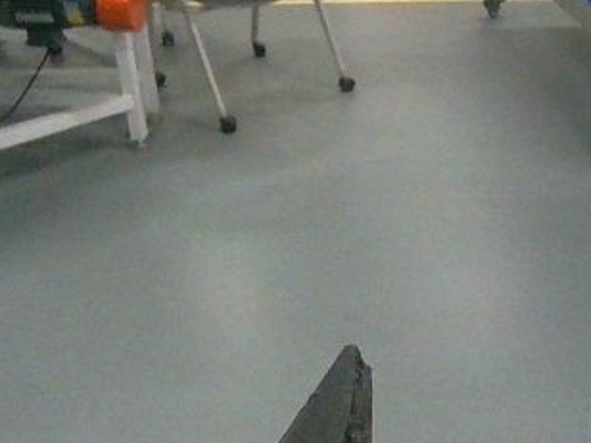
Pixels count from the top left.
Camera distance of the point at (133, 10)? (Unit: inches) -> 81.4 inches
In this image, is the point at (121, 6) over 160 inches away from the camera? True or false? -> False
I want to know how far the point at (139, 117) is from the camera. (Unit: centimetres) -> 240.0 centimetres
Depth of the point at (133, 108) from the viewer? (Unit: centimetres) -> 237.0 centimetres
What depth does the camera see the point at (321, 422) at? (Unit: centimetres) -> 8.2 centimetres
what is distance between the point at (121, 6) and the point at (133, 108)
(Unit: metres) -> 0.399 metres
